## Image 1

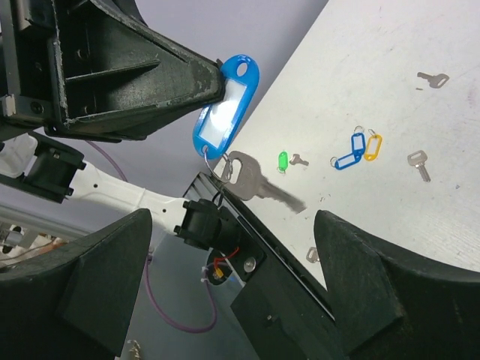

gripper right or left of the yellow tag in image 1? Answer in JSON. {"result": "left"}
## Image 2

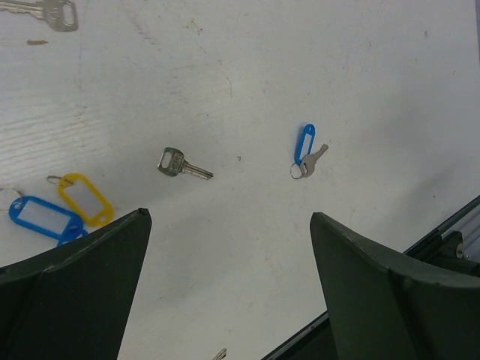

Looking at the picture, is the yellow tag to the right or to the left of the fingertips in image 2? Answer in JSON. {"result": "left"}
